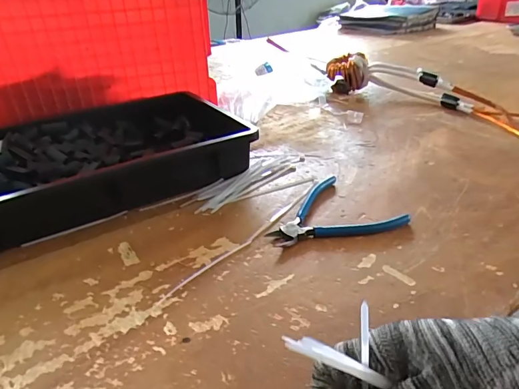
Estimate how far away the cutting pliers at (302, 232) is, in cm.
45.3
